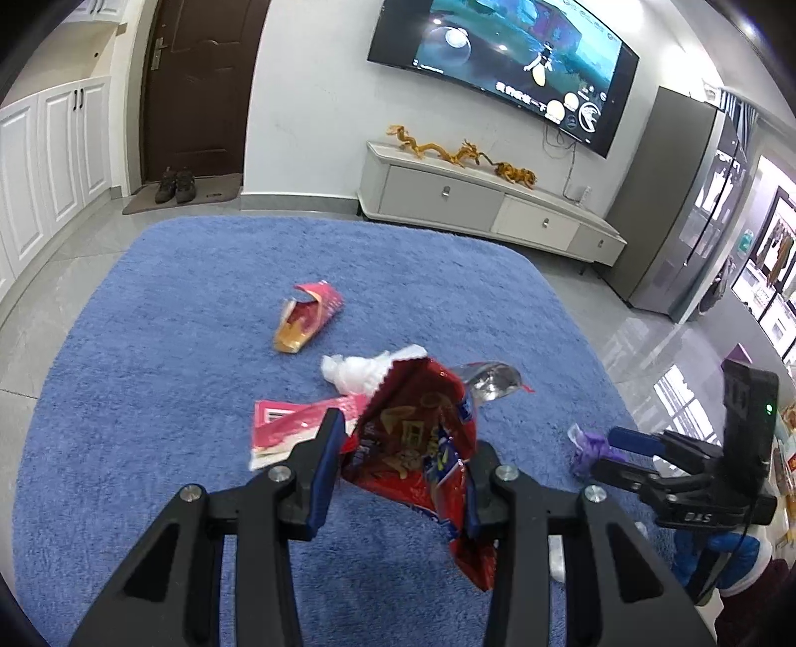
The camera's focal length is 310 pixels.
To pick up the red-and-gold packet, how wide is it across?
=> 3.4cm.
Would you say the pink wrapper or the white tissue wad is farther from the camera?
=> The white tissue wad.
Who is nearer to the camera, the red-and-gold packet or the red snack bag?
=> The red snack bag.
